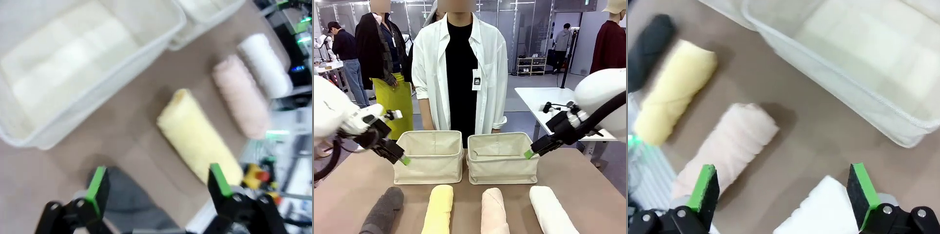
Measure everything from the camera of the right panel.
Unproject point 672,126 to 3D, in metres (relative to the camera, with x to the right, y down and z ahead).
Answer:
(-0.224, 0.020, 0.430)

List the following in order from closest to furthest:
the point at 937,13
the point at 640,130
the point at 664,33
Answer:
the point at 937,13, the point at 640,130, the point at 664,33

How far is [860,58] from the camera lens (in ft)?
1.109

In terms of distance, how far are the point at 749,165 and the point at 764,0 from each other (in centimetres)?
25.9

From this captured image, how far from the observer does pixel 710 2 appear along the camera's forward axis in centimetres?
42.2

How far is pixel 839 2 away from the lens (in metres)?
0.365

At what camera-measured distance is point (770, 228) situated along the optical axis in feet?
1.143

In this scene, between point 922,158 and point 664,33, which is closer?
point 922,158

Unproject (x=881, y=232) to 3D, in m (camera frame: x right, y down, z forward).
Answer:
(0.040, 0.049, 0.084)

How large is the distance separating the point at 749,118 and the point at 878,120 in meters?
0.169

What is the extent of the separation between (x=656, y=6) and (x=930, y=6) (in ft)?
2.301

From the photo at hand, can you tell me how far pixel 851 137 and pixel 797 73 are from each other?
135mm

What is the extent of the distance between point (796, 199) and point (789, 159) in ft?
0.206

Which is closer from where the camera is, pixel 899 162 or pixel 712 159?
pixel 899 162

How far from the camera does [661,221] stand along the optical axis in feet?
0.309

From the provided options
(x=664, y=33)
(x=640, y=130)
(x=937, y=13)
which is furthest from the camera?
(x=664, y=33)

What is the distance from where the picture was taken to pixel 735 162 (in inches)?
13.02

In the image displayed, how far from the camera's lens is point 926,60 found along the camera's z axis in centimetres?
30.0

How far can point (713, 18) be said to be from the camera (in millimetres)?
466

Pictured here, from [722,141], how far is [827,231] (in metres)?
0.185

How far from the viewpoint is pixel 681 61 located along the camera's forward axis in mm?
382

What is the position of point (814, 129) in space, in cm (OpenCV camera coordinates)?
(4.5, 1.8, 34.9)

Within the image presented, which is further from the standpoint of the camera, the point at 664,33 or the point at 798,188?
the point at 664,33
